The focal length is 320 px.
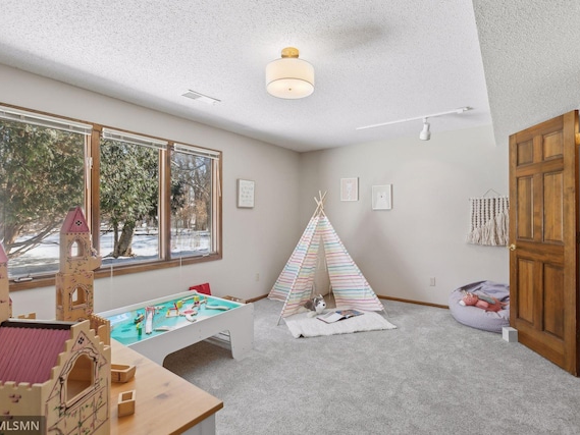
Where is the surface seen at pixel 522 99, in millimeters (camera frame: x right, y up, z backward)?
(1724, 877, -2288)

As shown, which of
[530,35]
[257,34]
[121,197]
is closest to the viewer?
[530,35]

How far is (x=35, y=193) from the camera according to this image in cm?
265

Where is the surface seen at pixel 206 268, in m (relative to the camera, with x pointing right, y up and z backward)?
(-1.02, -0.63, -3.93)

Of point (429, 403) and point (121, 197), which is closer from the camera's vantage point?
point (429, 403)

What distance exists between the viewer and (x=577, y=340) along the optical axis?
2.30 m

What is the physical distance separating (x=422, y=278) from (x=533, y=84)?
2900 mm

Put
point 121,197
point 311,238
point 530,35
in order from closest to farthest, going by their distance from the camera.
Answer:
1. point 530,35
2. point 121,197
3. point 311,238

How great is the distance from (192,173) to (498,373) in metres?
3.61

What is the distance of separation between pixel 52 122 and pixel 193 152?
4.56 feet

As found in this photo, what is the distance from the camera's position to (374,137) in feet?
14.6

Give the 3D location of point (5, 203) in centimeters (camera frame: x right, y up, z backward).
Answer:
(-219, 11, -251)

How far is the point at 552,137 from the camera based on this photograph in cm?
251

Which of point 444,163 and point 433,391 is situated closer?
point 433,391

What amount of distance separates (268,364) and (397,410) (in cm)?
107

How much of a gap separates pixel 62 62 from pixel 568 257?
4.05m

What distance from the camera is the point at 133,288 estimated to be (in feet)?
10.6

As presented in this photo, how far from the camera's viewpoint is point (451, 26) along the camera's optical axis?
72.8 inches

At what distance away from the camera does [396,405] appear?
203 centimetres

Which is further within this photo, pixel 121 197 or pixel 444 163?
pixel 444 163

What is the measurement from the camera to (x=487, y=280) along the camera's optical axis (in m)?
3.87

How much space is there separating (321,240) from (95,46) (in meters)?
3.18

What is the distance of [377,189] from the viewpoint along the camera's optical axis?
15.4ft
